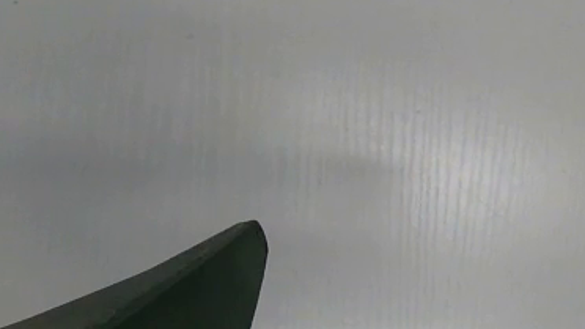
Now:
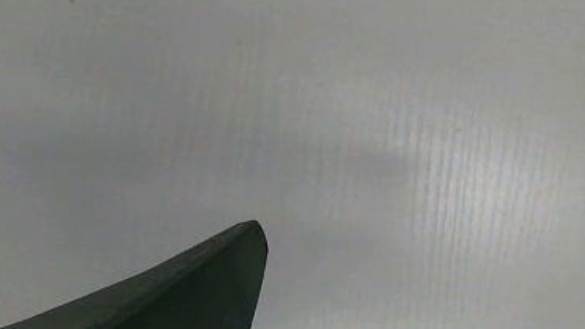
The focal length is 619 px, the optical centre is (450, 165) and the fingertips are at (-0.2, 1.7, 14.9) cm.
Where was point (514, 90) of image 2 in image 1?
[472, 69]
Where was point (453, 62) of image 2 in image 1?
[409, 44]
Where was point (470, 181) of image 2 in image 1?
[434, 163]
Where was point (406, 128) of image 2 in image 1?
[367, 113]
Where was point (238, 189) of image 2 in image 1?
[202, 190]
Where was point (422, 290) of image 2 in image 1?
[397, 280]
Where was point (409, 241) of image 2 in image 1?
[382, 231]
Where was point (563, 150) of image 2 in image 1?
[524, 128]
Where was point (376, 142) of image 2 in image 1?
[338, 129]
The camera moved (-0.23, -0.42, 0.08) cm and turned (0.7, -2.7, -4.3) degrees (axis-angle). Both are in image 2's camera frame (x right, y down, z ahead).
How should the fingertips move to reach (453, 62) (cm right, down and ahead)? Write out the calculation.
In image 1: (409, 44)
Lens distortion: small, but the shift is too small to rely on once the turn is undone
Depth by eye ≈ 26.1 cm
Right of the camera = (x - centre x) * depth / focal length = (453 - 450) * 26.1 / 619 = 0.1 cm
Down from the camera = (y - centre y) * depth / focal length = (62 - 165) * 26.1 / 619 = -4.3 cm
Offset = (right, down, depth) - fingertips = (0.1, -4.3, 26.1) - (-0.2, 1.7, 14.9) = (0.3, -6.0, 11.2) cm
Between the fingers? no
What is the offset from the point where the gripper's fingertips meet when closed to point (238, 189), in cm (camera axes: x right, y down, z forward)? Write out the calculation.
In image 1: (202, 190)
Lens distortion: small
Corrected for the turn = (202, 190) rotated by (-0.7, 2.7, 4.3) degrees = (234, 180)
Disparity in y = 180 - 189 = -9 px, too small to triangulate
Depth by eye ≈ 24.1 cm
Right of the camera = (x - centre x) * depth / focal length = (238 - 450) * 24.1 / 619 = -8.3 cm
Down from the camera = (y - centre y) * depth / focal length = (189 - 165) * 24.1 / 619 = 0.9 cm
Offset = (right, down, depth) - fingertips = (-8.3, 0.9, 24.1) - (-0.2, 1.7, 14.9) = (-8.1, -0.8, 9.2) cm
Between the fingers? no
